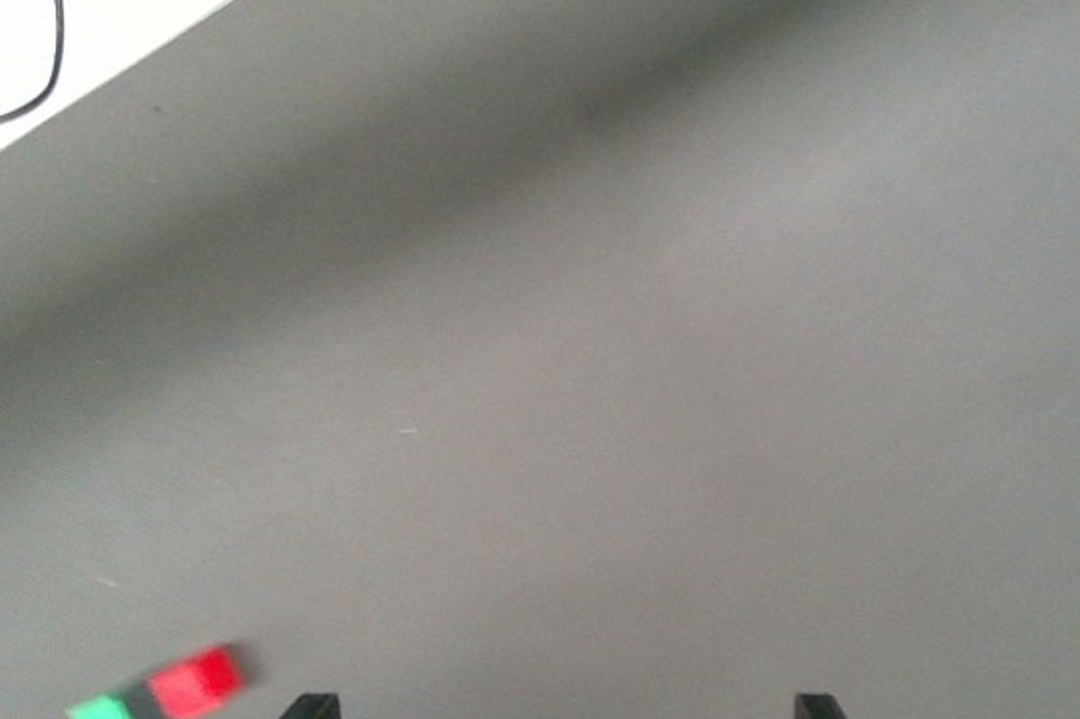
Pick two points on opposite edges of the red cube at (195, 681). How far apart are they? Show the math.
Real size ~ 4.1 cm
Opposite edges: (185, 660), (210, 710)
Apparent size = sqrt((210 - 185)**2 + (710 - 660)**2) = 56 px
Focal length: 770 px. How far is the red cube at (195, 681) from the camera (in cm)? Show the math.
Depth = focal length * real size / apparent size = 770 * 4.1 / 56 = 56.4 cm
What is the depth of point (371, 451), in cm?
55.6
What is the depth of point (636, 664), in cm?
57.3
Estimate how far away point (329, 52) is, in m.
0.513
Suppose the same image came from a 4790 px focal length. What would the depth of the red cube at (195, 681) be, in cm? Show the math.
Depth = focal length * real size / apparent size = 4790 * 4.1 / 56 = 350.7 cm
